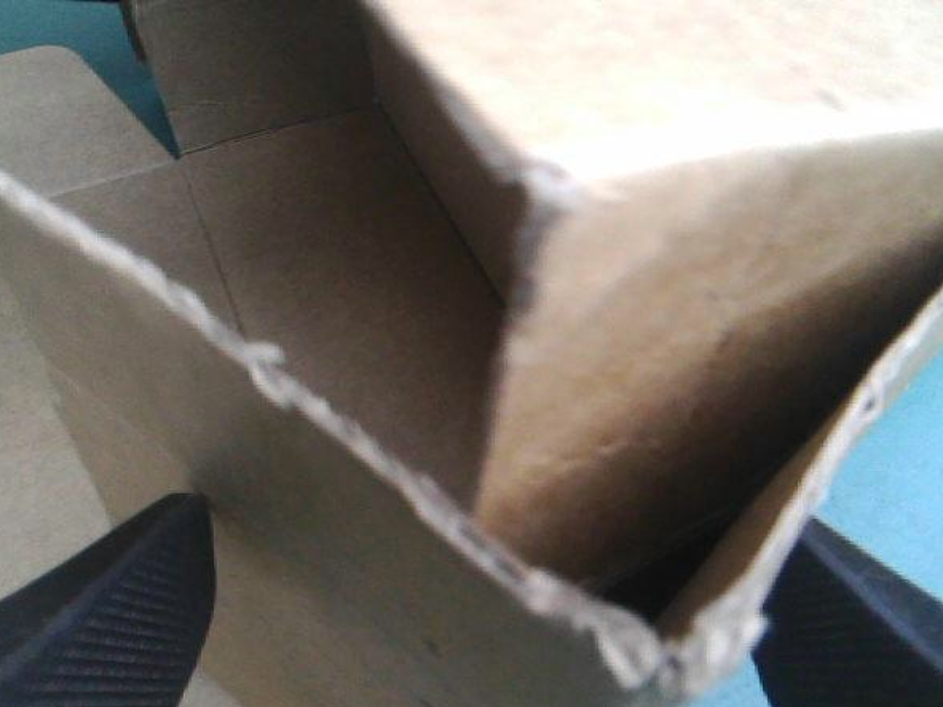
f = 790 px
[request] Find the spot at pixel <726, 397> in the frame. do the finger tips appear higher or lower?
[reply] Lower
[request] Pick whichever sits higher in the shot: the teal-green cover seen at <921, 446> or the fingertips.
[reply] The teal-green cover seen at <921, 446>
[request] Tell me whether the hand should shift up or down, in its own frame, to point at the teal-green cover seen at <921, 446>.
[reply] Down
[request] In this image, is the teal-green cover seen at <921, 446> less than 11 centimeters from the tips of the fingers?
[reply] Nope
